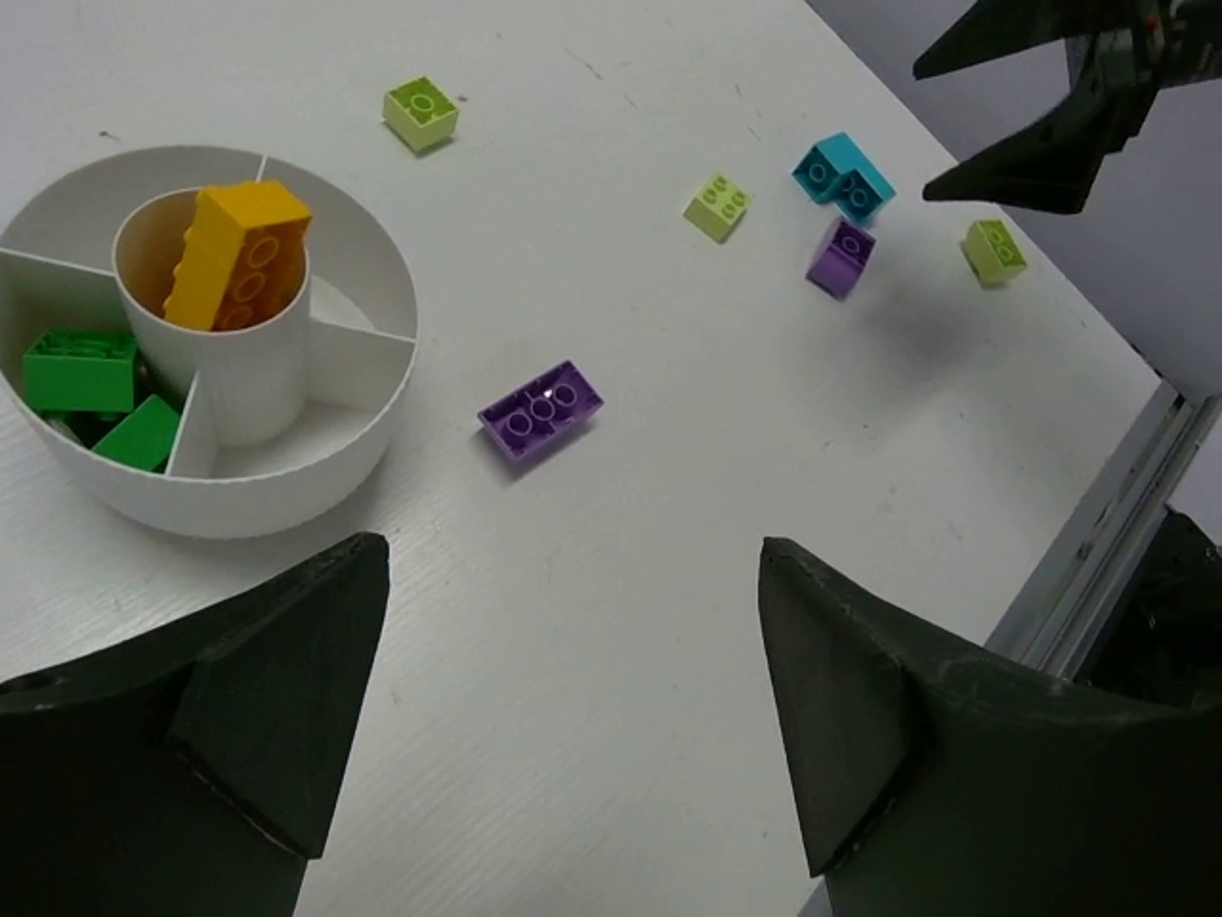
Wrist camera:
Question: Answer right or left: where is the lime green brick at (715, 211) relative to the yellow-orange brick at (239, 272) in the photo? Format: JSON
Answer: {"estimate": "right"}

Question: Which direction, right or left, gets the yellow-orange brick at (239, 272) over to the small purple brick at (554, 402)? Format: JSON
Answer: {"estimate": "right"}

Question: Is the lime green brick at (715, 211) too wide to fit in the gripper, which opens to 0.02 m? Format: JSON
Answer: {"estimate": true}

Question: Okay, so there's the yellow-orange brick at (239, 272). Is the small purple brick at (554, 402) closer to the camera than that, or farther? Format: JSON
Answer: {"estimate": "farther"}

